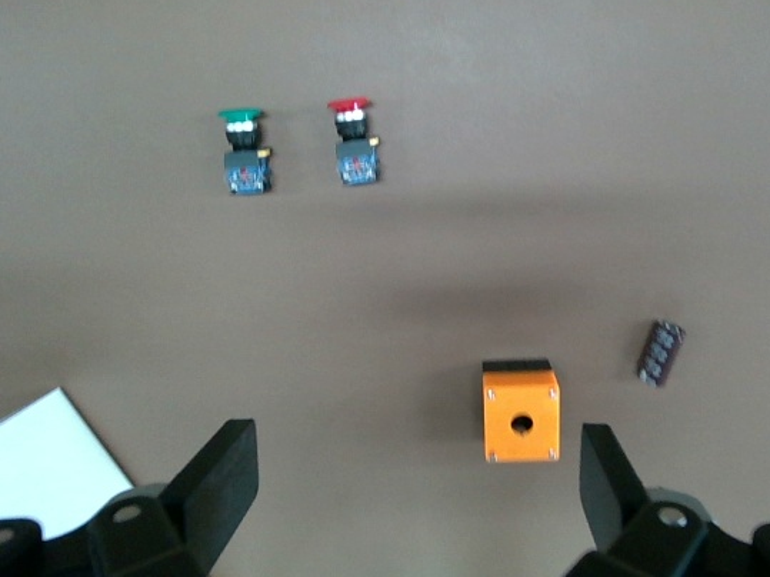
How much lateral travel brings the tool tip in line with the orange box at (x=519, y=387)? Tell me briefly. For the orange box at (x=519, y=387): 2.7 inches right.
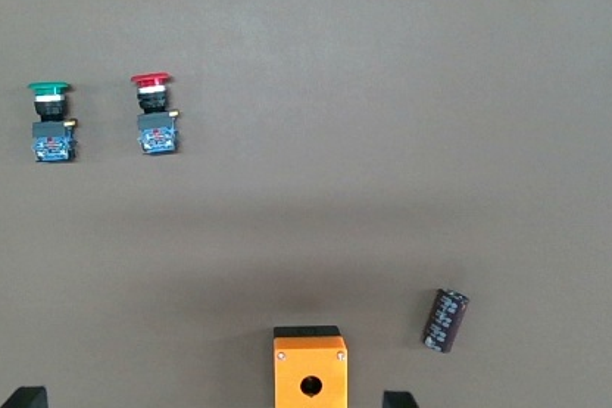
How much lateral travel brings the tool tip in line with the orange box at (x=311, y=361)? Tell me briefly. For the orange box at (x=311, y=361): 2.6 inches right.
